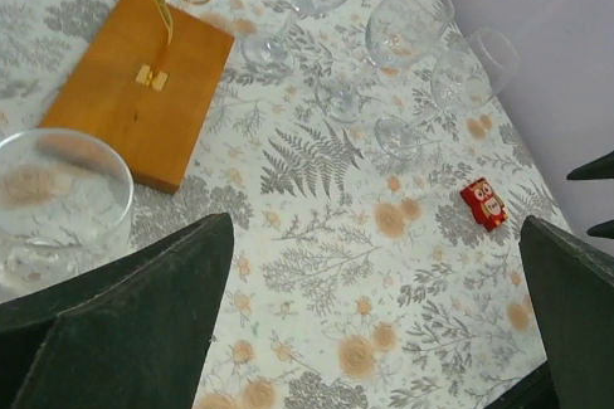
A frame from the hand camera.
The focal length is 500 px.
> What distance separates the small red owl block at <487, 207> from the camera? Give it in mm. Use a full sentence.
From the viewpoint of this photo, the small red owl block at <487, 207> is 694 mm away.
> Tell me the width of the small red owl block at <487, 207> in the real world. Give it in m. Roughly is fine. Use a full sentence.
From the image, the width of the small red owl block at <487, 207> is estimated at 0.07 m.
